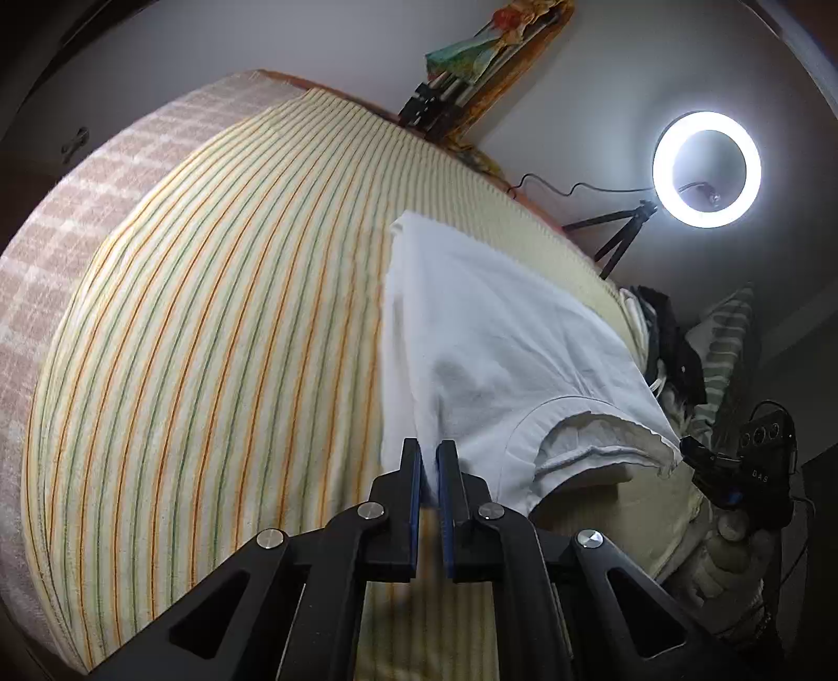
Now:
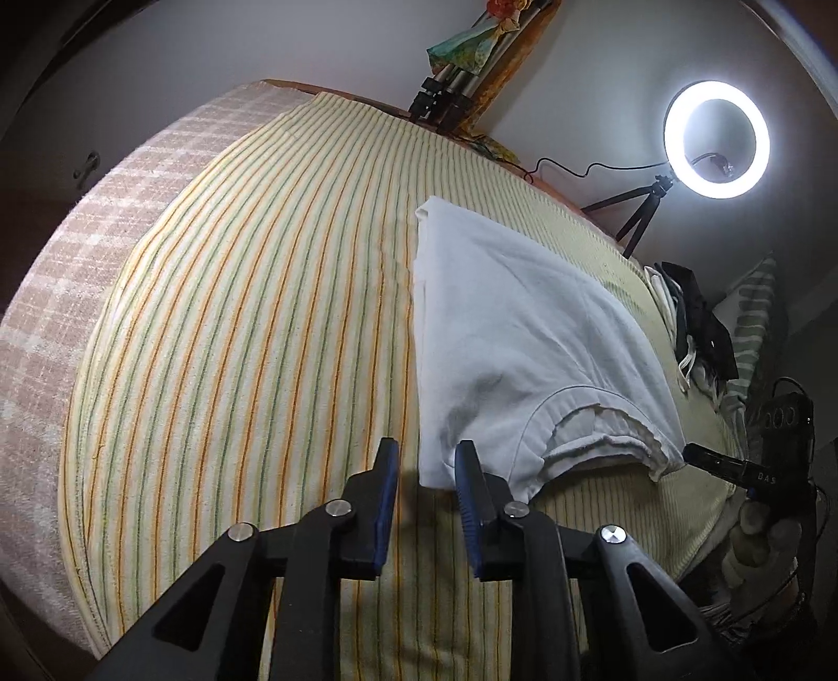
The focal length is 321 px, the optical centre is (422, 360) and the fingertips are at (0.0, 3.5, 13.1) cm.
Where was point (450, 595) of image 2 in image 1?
[406, 617]
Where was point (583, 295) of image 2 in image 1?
[563, 311]
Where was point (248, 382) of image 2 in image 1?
[208, 393]
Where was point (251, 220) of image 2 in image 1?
[225, 219]
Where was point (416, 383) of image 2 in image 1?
[381, 401]
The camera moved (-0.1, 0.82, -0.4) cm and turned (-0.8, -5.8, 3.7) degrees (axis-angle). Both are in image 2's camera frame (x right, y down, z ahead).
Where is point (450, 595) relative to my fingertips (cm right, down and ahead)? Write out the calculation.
Same point in image 1: (406, 617)
Lens distortion: too large to triangulate
Depth by eye ~ 11.7 cm
Right of the camera ~ 1.3 cm
Down from the camera ~ 10.7 cm
Offset = (right, down, depth) - fingertips = (1.3, 10.7, 11.7) - (0.0, 3.5, 13.1) = (1.3, 7.2, -1.4) cm
Between the fingers? no
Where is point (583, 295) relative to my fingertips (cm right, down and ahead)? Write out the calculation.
Same point in image 1: (563, 311)
Lens distortion: too large to triangulate
Depth by eye ~ 22.5 cm
Right of the camera ~ 12.6 cm
Down from the camera ~ -5.1 cm
Offset = (right, down, depth) - fingertips = (12.6, -5.1, 22.5) - (0.0, 3.5, 13.1) = (12.6, -8.6, 9.4) cm
Between the fingers? no
